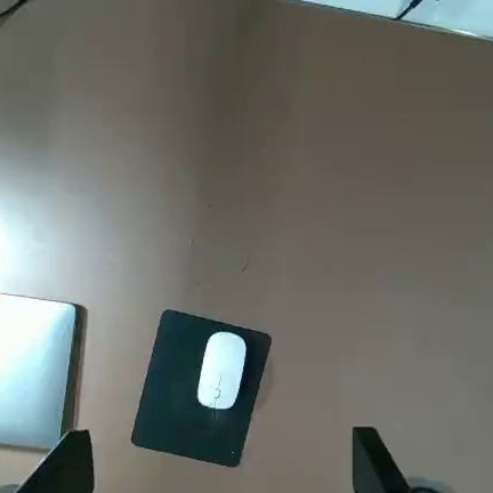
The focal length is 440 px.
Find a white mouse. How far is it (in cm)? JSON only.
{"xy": [221, 370], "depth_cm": 63.1}
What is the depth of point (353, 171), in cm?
63.9
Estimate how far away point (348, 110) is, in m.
0.633
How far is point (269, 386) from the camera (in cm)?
65.3
